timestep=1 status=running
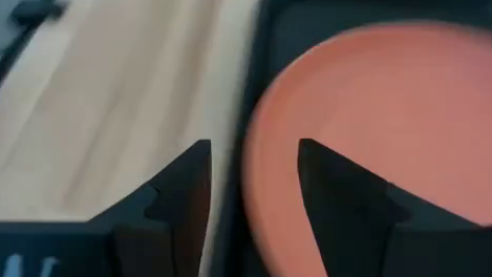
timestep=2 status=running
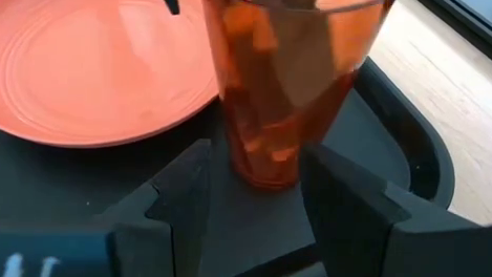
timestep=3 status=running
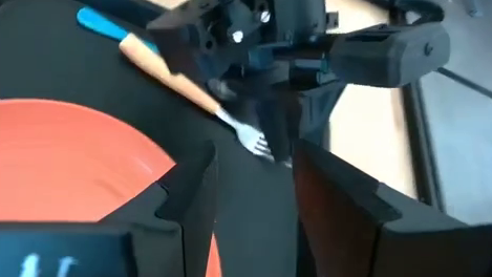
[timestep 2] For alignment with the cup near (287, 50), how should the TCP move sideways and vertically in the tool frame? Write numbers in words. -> sixteen millimetres right and twenty-five millimetres up
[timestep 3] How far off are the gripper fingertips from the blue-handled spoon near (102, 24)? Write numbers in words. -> two hundred sixty-two millimetres
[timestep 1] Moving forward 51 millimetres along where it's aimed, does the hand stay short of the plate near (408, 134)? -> yes
